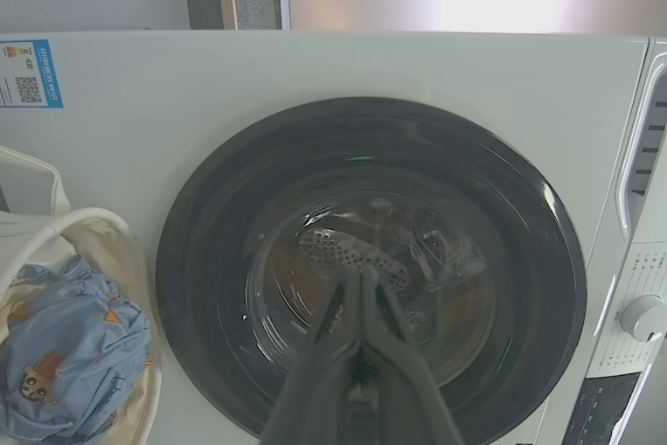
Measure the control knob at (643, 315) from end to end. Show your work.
Real size ~ 5.3 cm
Endpoints: (629, 304), (666, 333)
Size in the image = sqrt((666 - 629)**2 + (333 - 304)**2) = 47 px
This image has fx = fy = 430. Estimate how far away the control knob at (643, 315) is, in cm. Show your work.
Depth = focal length * real size / size in the image = 430 * 5.3 / 47 = 48.5 cm
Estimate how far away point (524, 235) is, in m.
0.410
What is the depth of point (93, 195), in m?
0.459
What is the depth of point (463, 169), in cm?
38.9
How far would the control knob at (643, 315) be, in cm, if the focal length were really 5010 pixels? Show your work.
Depth = focal length * real size / size in the image = 5010 * 5.3 / 47 = 565.0 cm
